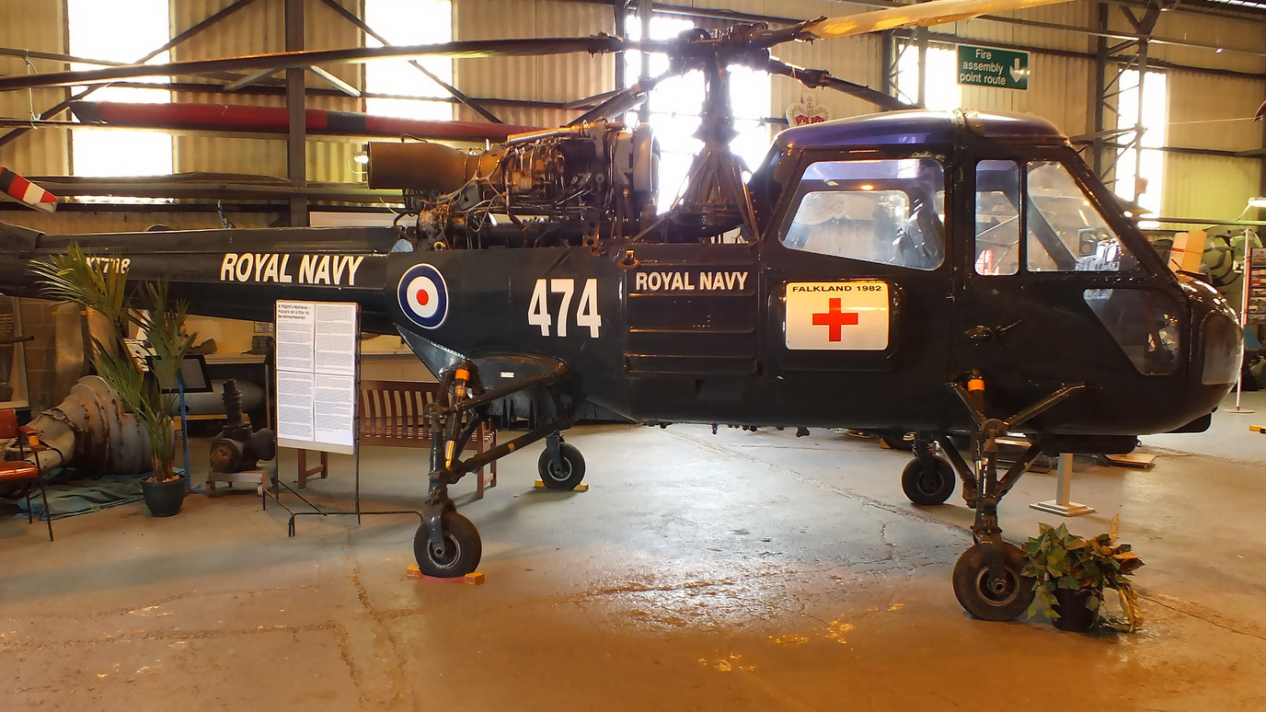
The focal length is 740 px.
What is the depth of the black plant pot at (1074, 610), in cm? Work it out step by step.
Endpoints: (1074, 589), (1074, 632)
Real size ≈ 22.0 cm
Apparent size = 632 − 589 = 43 px
Distance = focal length × real size / apparent size = 740 × 22.0 / 43 = 378.6 cm
